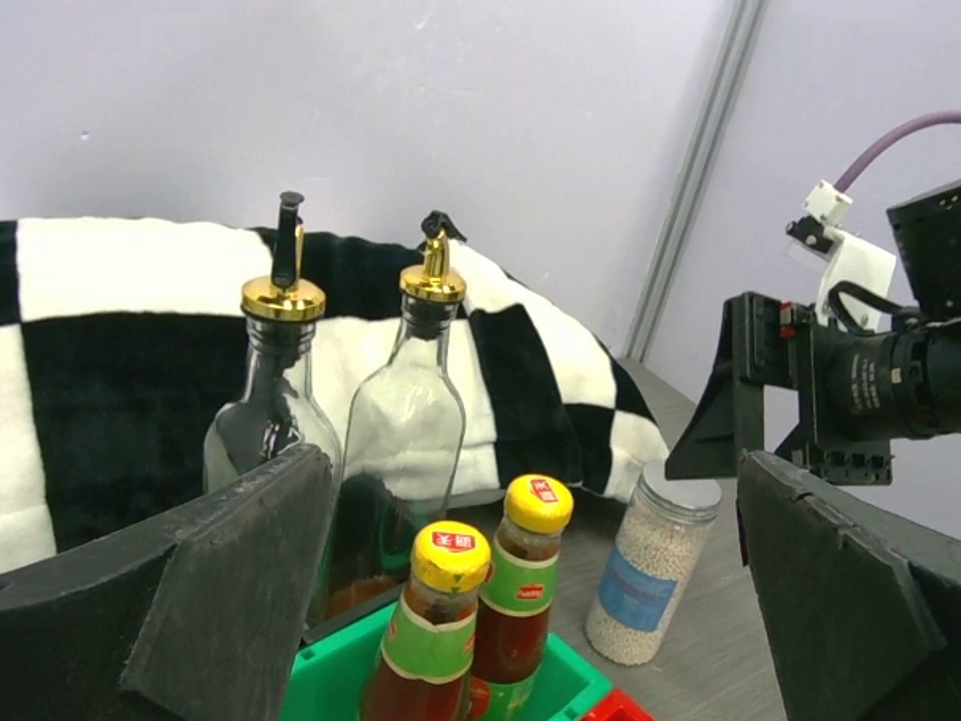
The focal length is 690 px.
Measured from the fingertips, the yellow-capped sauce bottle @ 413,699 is 8 inches away.
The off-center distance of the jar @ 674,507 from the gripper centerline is 3 inches to the right.
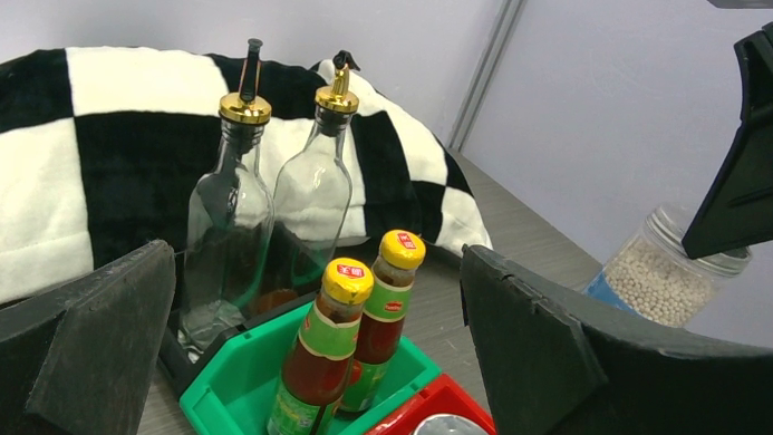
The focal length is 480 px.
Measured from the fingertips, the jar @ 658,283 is 10 inches away.
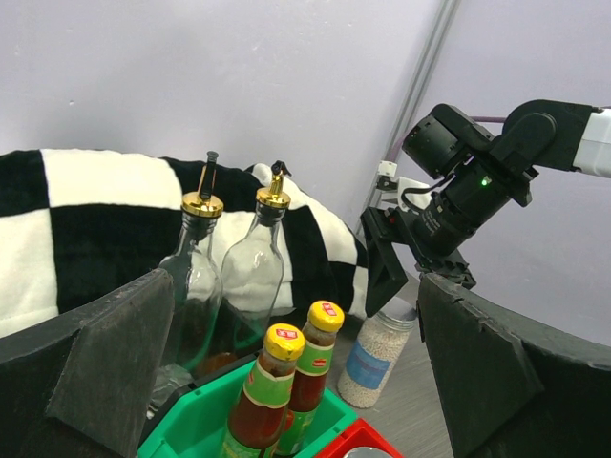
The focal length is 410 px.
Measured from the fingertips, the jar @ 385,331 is 15 inches away.
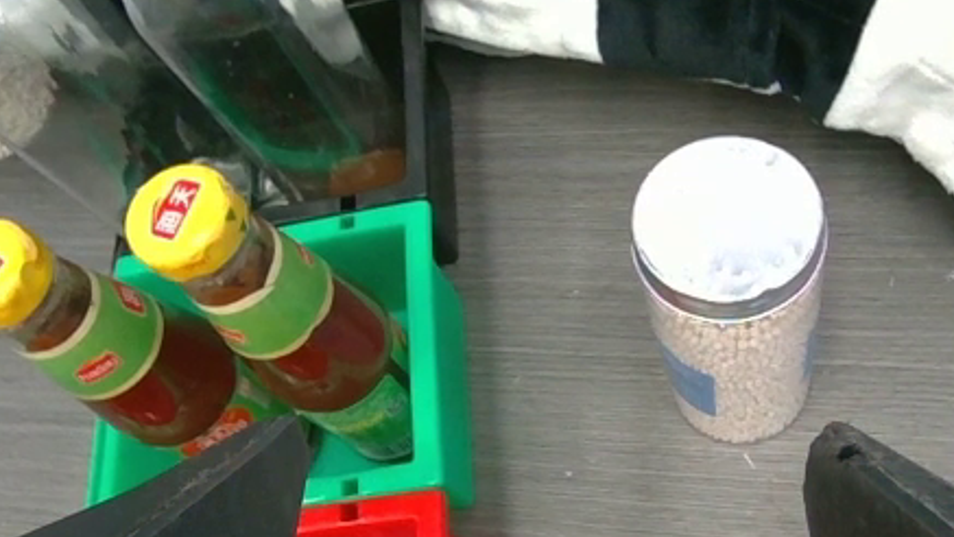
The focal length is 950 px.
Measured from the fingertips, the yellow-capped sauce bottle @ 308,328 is 7 inches away.
